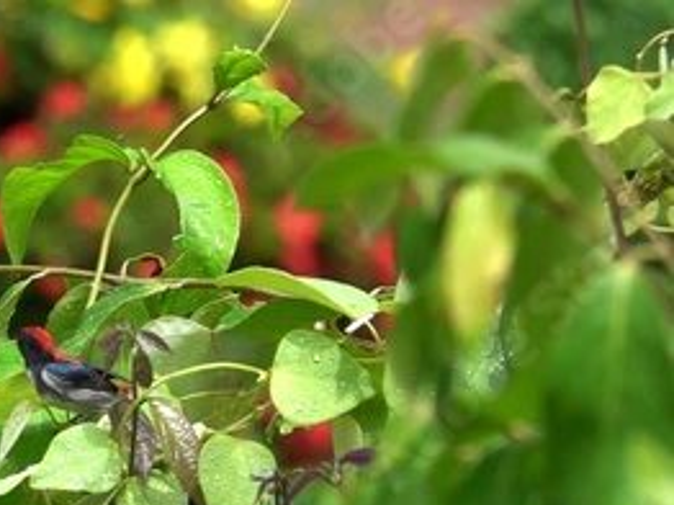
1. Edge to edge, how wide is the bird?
0.03 metres
